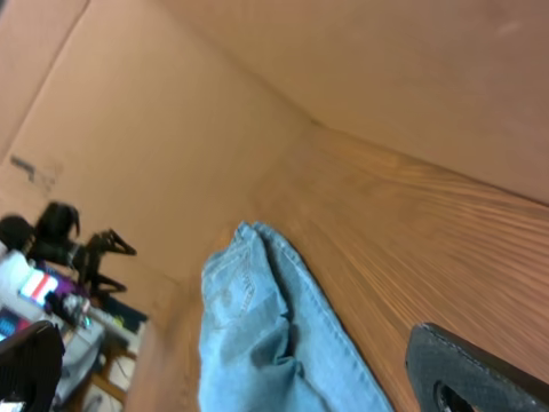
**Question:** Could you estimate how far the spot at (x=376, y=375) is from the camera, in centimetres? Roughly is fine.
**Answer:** 35

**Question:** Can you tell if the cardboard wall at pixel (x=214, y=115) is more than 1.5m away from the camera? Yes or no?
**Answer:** no

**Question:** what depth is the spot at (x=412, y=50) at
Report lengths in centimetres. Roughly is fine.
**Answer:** 27

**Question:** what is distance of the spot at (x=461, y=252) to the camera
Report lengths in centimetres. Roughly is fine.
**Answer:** 37

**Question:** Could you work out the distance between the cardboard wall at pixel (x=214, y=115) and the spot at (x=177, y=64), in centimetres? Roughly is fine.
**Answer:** 15

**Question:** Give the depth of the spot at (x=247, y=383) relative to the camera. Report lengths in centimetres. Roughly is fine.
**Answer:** 45

